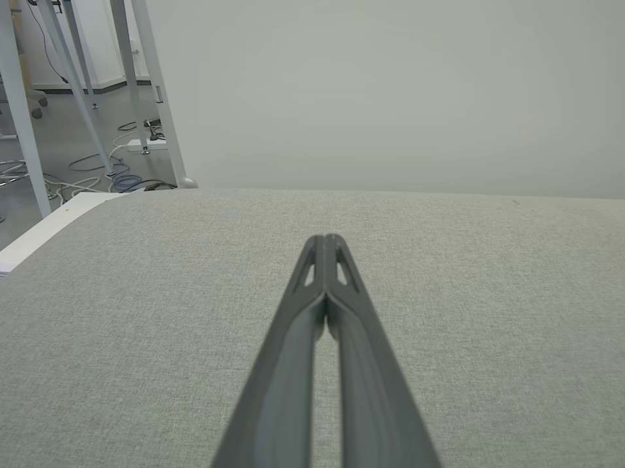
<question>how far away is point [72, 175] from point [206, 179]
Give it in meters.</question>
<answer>approx 1.041 m</answer>
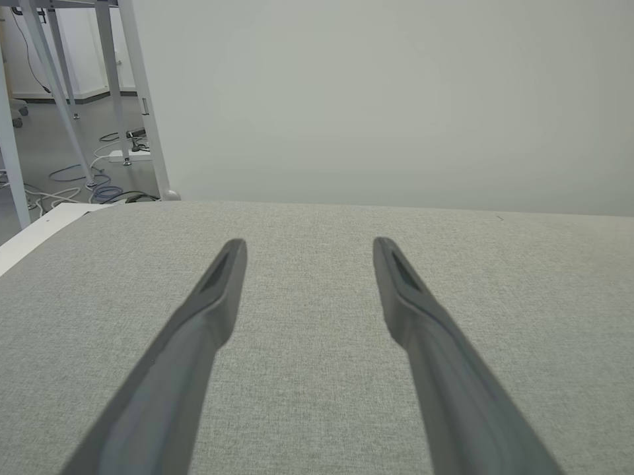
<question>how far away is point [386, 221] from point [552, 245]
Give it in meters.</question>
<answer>approx 0.206 m</answer>
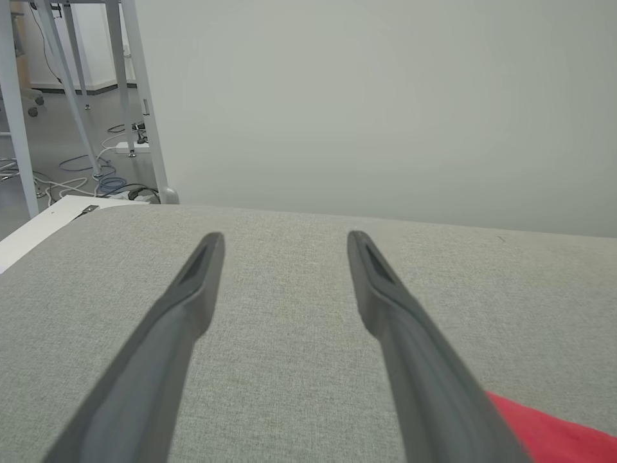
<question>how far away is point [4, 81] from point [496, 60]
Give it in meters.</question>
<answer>approx 1.190 m</answer>
